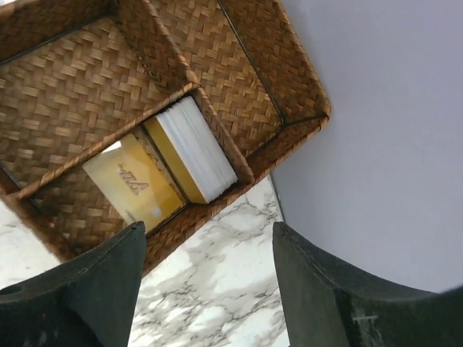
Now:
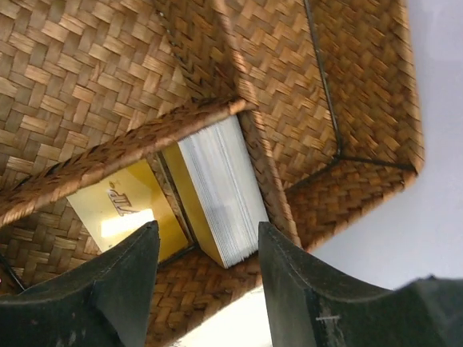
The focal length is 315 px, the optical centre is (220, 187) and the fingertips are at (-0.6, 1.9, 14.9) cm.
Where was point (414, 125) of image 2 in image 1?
[317, 85]
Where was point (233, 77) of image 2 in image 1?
[183, 72]
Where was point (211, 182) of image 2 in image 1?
[185, 143]
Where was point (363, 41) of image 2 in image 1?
[271, 39]
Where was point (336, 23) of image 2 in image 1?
[252, 32]
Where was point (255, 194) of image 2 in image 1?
[216, 147]
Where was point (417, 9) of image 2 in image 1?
[297, 12]
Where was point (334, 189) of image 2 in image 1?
[279, 143]
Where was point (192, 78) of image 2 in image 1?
[161, 85]
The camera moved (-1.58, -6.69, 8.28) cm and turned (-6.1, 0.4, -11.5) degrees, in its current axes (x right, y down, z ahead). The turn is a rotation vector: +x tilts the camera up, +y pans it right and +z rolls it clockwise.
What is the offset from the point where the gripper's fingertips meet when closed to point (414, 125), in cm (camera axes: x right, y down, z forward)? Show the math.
In image 1: (317, 85)
Lens distortion: small
Corrected for the turn = (317, 85) rotated by (6.1, -0.4, 11.5) degrees = (341, 69)
Shift in x = 341 - 414 = -73 px
Pixels from centre = 341 - 220 = 121 px
Depth = (focal length · move right - pixels from centre · move ahead) / shift = (315 · (-1.58) - 121 · 8.28) / (-73) = (-497.7 - 1001.88) / (-73) = -1499.58 / (-73) = 20.5 cm
Right of the camera ≈ 12.9 cm
Down from the camera ≈ -4.1 cm
Offset = (right, down, depth) - fingertips = (12.9, -4.1, 20.5) - (-0.6, 1.9, 14.9) = (13.5, -6.0, 5.6) cm
Is that point where the fingertips would close? no
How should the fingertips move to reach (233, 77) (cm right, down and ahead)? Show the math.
In image 1: (183, 72)
Lens distortion: small
Corrected for the turn = (183, 72) rotated by (6.1, -0.4, 11.5) degrees = (207, 27)
Shift in y = 27 - 77 = -50 px
Pixels from centre = 27 - 187 = -160 px
Depth = (focal length · move down - pixels from centre · move ahead) / shift = (315 · (-6.69) - (-160) · 8.28) / (-50) = (-2107.35 - (-1324.8)) / (-50) = -782.55 / (-50) = 15.7 cm
Right of the camera = (x - centre x) · depth / focal length = (233 - 220) · 15.7 / 315 = 0.6 cm
Down from the camera = (y - centre y) · depth / focal length = (77 - 187) · 15.7 / 315 = -5.5 cm
Offset = (right, down, depth) - fingertips = (0.6, -5.5, 15.7) - (-0.6, 1.9, 14.9) = (1.2, -7.4, 0.8) cm
Is that point where the fingertips would close? no
